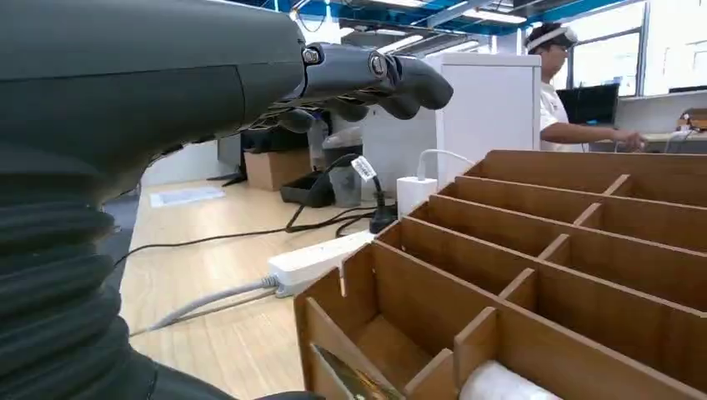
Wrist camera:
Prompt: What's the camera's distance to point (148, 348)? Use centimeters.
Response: around 31.7 centimeters

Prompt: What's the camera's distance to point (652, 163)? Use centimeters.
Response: around 18.2 centimeters

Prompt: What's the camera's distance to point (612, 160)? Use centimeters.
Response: around 19.6 centimeters

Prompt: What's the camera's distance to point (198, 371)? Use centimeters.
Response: around 27.7 centimeters

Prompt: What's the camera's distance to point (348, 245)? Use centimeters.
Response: around 47.1 centimeters

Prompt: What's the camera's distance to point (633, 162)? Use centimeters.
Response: around 18.8 centimeters

